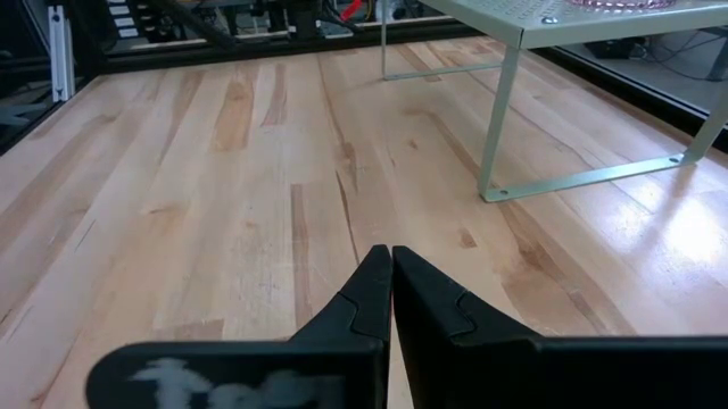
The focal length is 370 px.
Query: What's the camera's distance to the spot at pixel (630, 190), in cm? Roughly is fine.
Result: 31 cm.
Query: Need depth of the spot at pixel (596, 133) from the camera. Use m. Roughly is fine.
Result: Estimated at 0.39 m.
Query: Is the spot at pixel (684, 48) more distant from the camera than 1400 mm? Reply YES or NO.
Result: YES
